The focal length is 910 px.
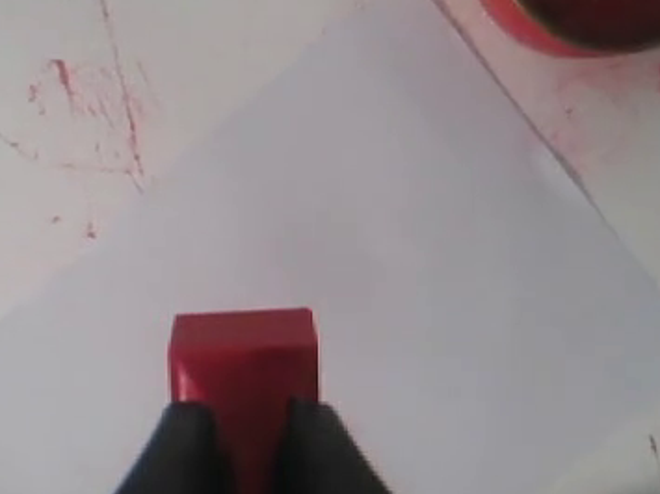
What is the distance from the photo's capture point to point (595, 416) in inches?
8.39

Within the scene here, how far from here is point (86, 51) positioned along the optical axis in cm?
19.6

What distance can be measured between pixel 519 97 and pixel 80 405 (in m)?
0.119

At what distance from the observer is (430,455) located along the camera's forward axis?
0.211m

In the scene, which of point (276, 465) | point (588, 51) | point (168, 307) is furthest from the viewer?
point (168, 307)

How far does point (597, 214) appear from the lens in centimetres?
20.9

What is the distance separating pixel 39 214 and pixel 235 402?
0.342 feet

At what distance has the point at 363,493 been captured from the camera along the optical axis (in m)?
0.092

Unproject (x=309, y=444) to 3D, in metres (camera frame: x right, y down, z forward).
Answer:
(-0.002, 0.022, 0.102)

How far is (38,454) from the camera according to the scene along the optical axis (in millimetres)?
203

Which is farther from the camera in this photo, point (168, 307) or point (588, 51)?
point (168, 307)

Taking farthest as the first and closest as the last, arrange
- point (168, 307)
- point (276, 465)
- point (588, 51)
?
point (168, 307)
point (588, 51)
point (276, 465)

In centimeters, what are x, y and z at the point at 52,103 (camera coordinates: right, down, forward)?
(-6.1, -3.2, 19.6)

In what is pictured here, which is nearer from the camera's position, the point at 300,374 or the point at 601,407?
the point at 300,374

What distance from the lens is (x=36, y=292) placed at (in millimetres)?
200

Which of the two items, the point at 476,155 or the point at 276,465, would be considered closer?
the point at 276,465

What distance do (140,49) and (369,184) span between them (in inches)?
2.31

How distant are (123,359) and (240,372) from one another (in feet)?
0.319

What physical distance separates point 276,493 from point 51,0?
12.9 centimetres

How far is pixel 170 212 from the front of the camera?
201 mm

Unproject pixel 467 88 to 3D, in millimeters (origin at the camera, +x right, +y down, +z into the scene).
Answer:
(30, -35, 204)

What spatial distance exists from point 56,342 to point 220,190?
0.165 ft

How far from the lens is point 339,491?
93 mm
